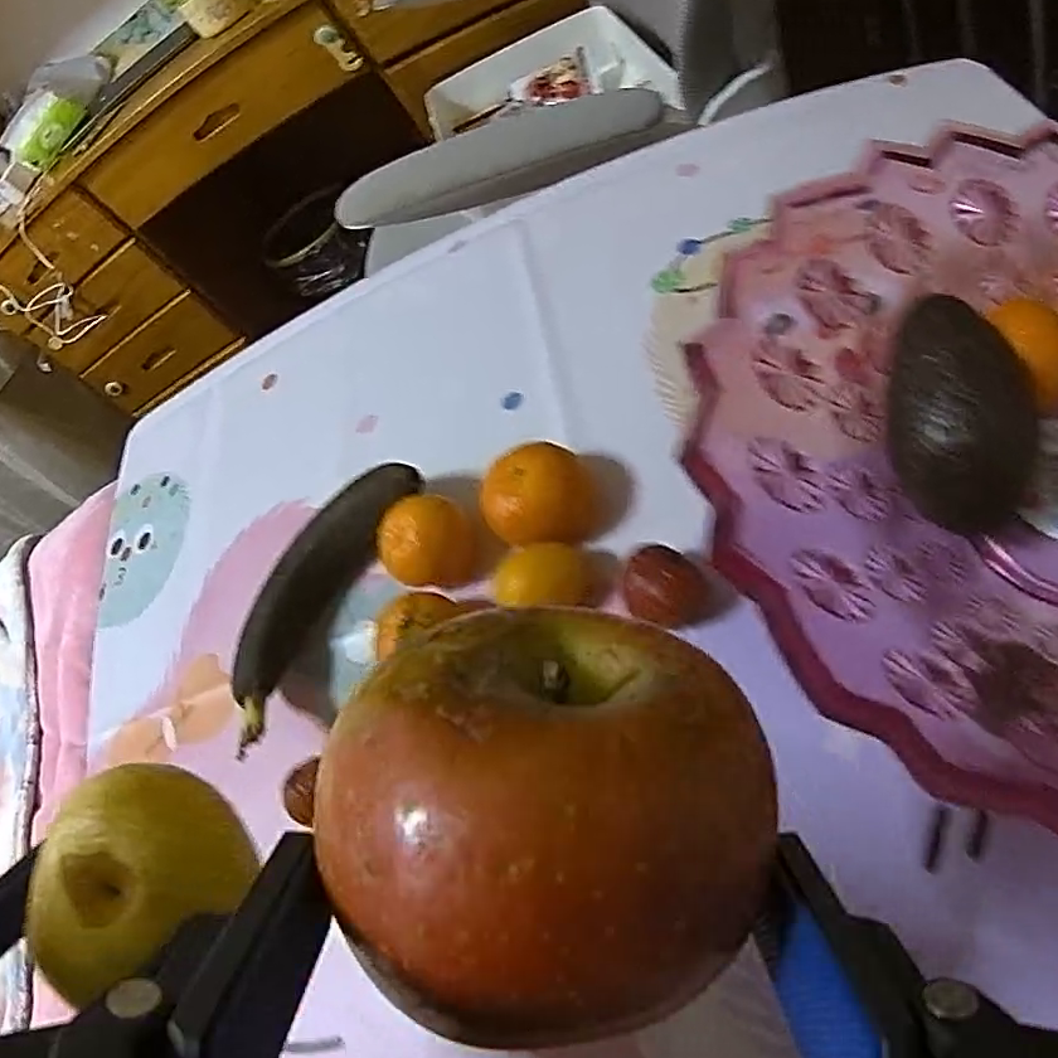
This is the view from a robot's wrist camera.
- teleop here, will the apple at pixel (547, 795) fit between the pads at 0.97 inches open?
- no
